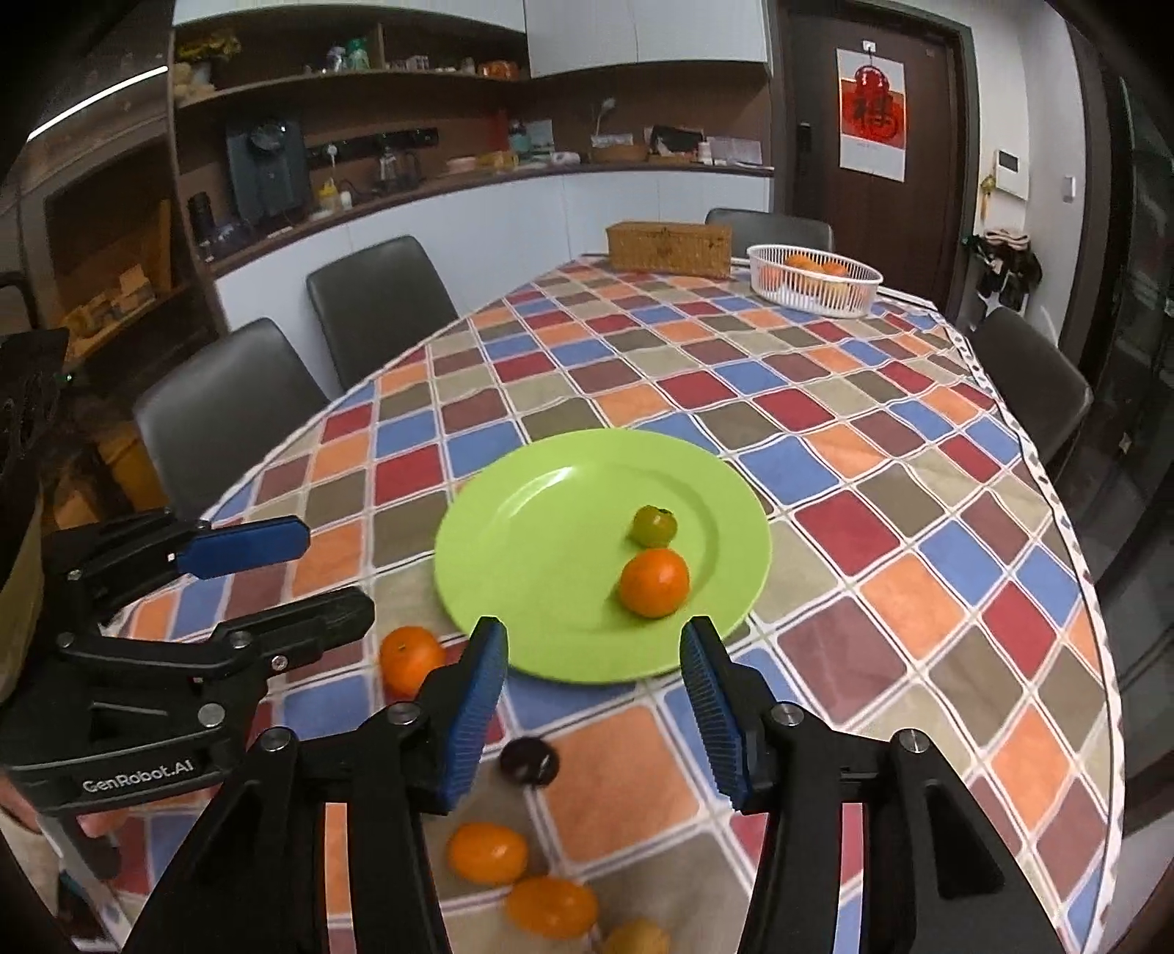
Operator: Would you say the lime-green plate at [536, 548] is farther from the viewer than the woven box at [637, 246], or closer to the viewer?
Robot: closer
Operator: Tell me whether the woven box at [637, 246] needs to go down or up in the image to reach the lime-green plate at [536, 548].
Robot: down
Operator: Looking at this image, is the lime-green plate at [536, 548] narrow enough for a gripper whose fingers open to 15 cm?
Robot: no
